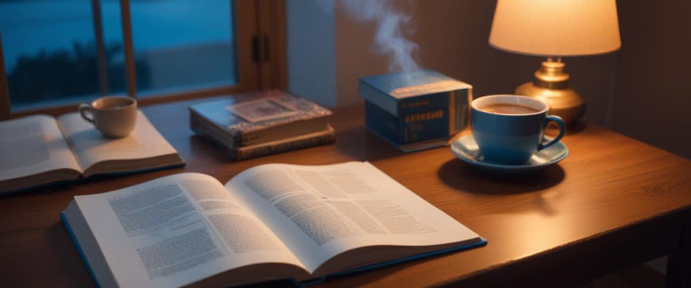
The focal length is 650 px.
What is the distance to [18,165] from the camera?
102 cm

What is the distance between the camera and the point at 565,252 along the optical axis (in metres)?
0.83

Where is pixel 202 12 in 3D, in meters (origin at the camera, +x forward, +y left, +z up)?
(7.86, 1.73, 1.60)

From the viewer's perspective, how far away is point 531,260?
80 cm

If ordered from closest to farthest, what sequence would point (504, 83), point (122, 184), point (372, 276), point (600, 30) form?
point (372, 276)
point (122, 184)
point (600, 30)
point (504, 83)

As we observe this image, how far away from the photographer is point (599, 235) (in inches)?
33.6

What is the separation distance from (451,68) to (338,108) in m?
0.35

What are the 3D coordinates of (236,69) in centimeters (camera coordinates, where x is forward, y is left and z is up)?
(167, 28, 19)

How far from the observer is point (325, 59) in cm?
153

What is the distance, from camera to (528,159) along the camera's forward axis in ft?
3.44

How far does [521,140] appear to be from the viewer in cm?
102

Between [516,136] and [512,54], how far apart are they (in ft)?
2.73

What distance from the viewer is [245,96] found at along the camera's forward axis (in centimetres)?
137

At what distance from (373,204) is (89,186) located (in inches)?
17.7

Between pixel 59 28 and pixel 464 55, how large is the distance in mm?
6567

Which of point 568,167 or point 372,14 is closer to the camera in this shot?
point 568,167

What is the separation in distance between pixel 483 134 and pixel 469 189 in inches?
4.1

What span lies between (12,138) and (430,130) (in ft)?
2.45

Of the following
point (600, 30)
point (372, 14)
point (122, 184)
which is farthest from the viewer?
point (372, 14)

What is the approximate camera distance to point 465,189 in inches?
39.6

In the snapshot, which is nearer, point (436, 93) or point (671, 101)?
point (436, 93)

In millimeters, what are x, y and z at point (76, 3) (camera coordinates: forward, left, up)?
(7566, 3138, 1638)

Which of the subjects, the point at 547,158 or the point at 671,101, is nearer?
the point at 547,158
